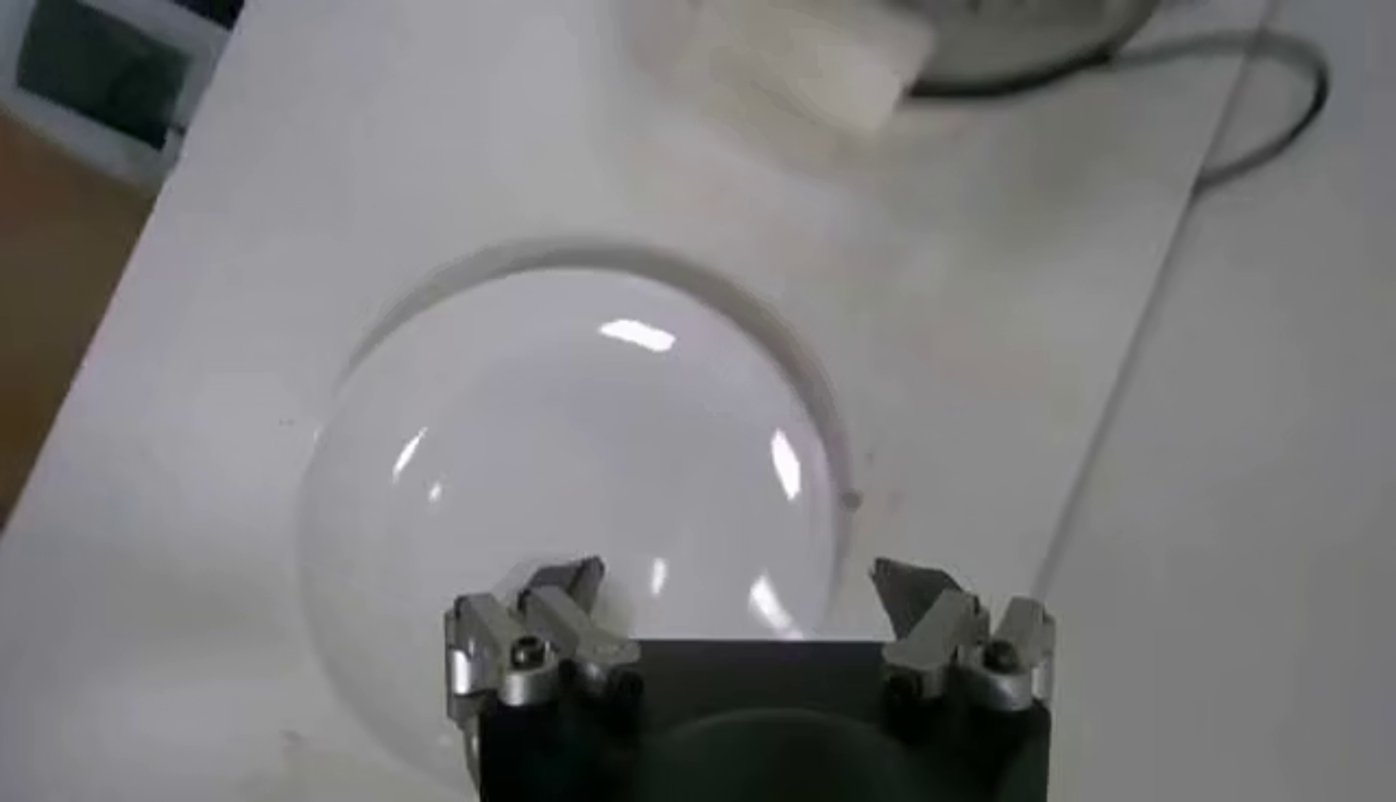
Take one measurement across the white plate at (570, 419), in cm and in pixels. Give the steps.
True size ≈ 30.6 cm
Opposite edges: (304, 594), (799, 394)
Apparent size = √((799 − 304)² + (594 − 394)²) = 534 px
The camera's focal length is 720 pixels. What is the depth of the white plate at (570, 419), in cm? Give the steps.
Distance = focal length × true size / apparent size = 720 × 30.6 / 534 = 41.3 cm
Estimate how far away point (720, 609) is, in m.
0.44
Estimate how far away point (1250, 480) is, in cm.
50.3
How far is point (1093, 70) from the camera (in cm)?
47.8
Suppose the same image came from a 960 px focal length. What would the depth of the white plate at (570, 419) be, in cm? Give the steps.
Distance = focal length × true size / apparent size = 960 × 30.6 / 534 = 55.0 cm
